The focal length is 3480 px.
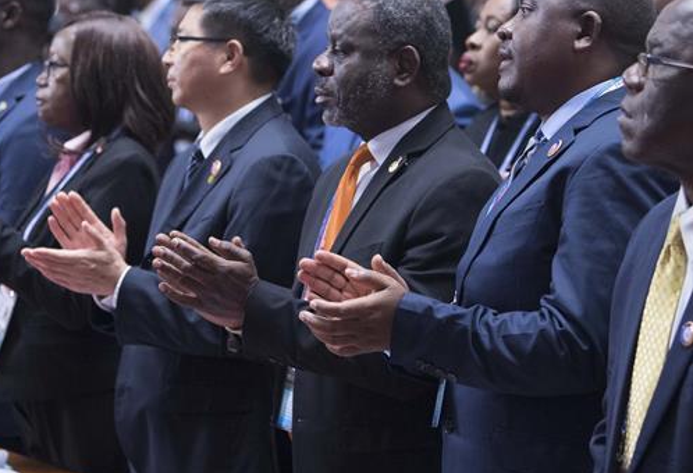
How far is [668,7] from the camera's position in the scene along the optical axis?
515cm

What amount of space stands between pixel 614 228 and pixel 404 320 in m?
0.37

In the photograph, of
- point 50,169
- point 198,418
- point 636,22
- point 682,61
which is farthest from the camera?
point 50,169

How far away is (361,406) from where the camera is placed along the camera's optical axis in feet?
21.3

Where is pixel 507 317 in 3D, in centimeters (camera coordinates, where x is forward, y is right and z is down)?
(547, 25, 13)

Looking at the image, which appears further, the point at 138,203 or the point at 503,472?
the point at 138,203

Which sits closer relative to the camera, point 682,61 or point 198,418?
point 682,61

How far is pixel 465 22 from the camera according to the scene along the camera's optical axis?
1157 cm

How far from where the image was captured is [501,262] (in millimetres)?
5720

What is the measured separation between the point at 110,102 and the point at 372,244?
6.77 feet

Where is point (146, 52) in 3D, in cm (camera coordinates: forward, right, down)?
(842, -48, -45)

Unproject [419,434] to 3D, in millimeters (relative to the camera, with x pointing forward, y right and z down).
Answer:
(6594, 138, 375)

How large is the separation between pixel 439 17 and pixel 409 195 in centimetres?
55

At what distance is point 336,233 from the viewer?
21.7ft

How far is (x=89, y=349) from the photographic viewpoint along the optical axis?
821 centimetres

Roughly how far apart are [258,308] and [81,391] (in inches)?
80.7

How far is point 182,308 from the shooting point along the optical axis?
692cm

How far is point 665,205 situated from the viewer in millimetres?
5197

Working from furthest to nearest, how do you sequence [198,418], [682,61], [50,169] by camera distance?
1. [50,169]
2. [198,418]
3. [682,61]

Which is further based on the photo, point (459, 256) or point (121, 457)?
point (121, 457)

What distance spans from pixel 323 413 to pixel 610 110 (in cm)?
101

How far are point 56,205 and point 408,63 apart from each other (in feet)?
2.82

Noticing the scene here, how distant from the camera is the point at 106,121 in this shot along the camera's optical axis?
835cm
